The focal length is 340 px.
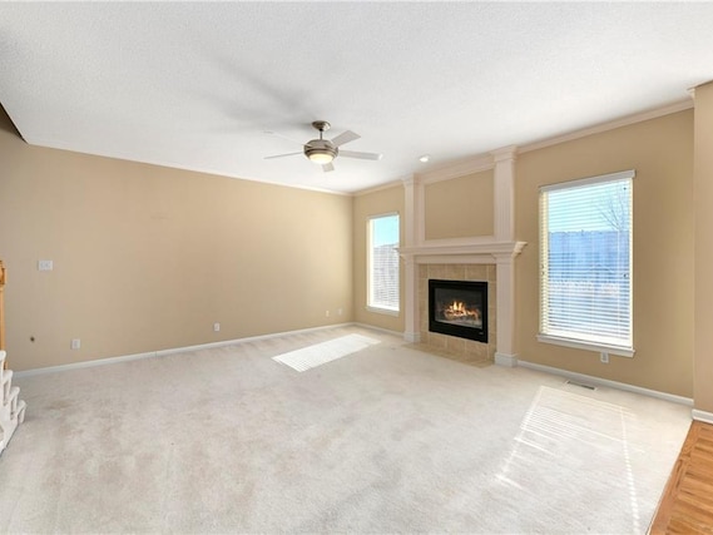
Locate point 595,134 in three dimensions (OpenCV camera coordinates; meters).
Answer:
(2.67, -1.48, 3.71)

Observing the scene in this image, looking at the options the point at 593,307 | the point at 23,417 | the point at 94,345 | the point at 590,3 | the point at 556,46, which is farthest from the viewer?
the point at 94,345

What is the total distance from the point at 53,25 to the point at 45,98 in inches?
50.3

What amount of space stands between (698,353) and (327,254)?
17.8 ft

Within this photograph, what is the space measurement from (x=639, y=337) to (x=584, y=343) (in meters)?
0.51

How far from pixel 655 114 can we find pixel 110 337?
691 cm

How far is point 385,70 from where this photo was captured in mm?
2590

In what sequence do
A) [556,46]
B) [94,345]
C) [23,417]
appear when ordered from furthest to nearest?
[94,345], [23,417], [556,46]

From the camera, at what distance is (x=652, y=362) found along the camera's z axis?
11.0ft

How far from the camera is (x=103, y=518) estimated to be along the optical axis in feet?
5.90

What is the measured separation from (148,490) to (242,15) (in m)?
2.89

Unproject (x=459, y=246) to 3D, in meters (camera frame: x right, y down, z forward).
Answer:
(1.52, -0.32, 4.93)

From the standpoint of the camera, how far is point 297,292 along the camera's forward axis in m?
6.41

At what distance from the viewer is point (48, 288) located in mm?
4260

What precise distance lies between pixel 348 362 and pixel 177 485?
2706mm

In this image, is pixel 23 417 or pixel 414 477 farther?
pixel 23 417

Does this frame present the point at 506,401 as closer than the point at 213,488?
No

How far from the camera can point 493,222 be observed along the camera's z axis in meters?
4.66

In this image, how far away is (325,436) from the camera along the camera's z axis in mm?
2639

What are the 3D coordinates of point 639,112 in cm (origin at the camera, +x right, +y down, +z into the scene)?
(284, -156, 333)

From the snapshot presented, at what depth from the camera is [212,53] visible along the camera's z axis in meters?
2.36

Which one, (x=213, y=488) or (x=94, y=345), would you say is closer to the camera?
(x=213, y=488)

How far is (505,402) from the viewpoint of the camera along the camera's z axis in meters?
3.25
